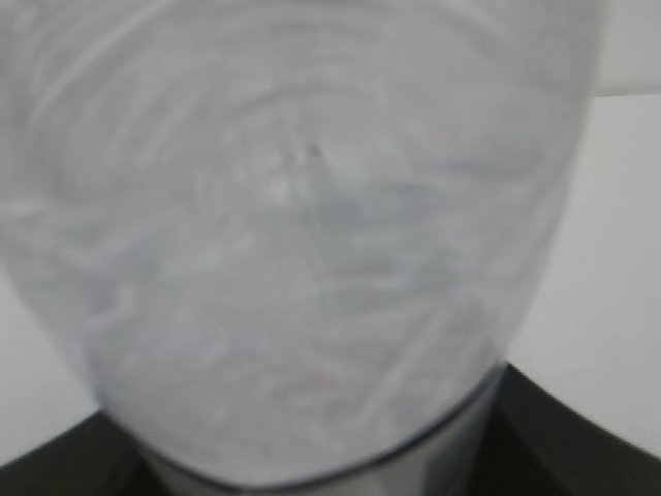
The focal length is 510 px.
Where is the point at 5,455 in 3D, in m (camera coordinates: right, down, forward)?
(-0.150, 0.103, 0.233)

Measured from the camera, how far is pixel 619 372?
234 mm

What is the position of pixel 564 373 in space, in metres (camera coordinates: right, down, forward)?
(0.107, 0.067, 0.236)

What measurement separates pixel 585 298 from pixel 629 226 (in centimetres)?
6.8

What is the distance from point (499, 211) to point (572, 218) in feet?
0.150

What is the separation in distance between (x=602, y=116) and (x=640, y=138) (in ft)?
0.120

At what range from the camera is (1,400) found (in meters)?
0.254

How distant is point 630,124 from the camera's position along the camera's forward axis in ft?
1.250

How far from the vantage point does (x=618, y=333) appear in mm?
250

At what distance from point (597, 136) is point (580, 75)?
5.4 centimetres

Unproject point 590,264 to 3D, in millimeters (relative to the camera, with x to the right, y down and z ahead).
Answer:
(143, 19, 284)

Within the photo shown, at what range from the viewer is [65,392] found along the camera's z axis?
0.841ft

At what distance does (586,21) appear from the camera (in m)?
0.381

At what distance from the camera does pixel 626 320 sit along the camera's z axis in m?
0.255

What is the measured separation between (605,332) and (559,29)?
0.244 m

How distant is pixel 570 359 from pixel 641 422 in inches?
1.47

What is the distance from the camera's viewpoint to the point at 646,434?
212mm

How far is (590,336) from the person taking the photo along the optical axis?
0.820ft
